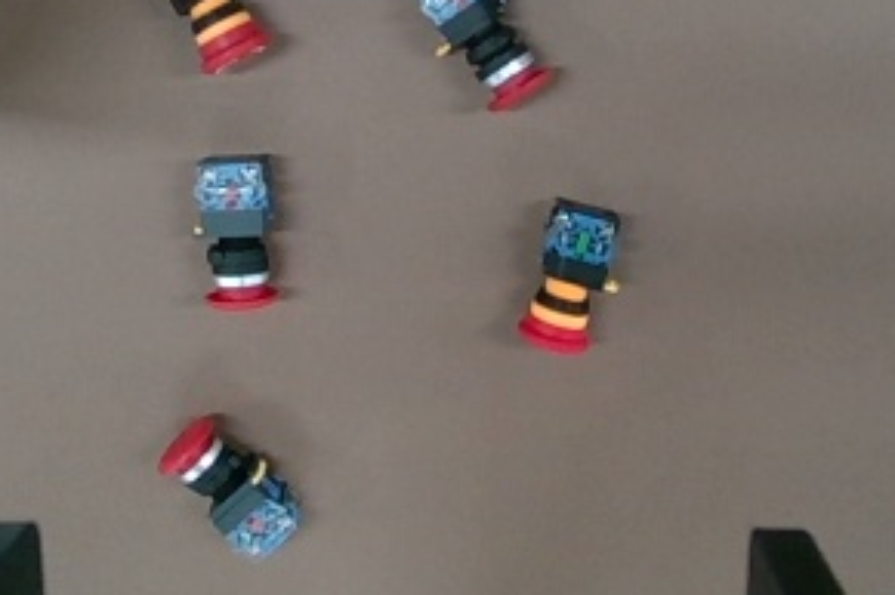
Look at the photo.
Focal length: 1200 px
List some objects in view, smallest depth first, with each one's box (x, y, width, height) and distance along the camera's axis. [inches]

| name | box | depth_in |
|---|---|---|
| small toy figure | [194, 154, 84, 157] | 23.8 |
| small toy figure | [518, 197, 102, 158] | 23.8 |
| small toy figure | [160, 416, 142, 142] | 25.1 |

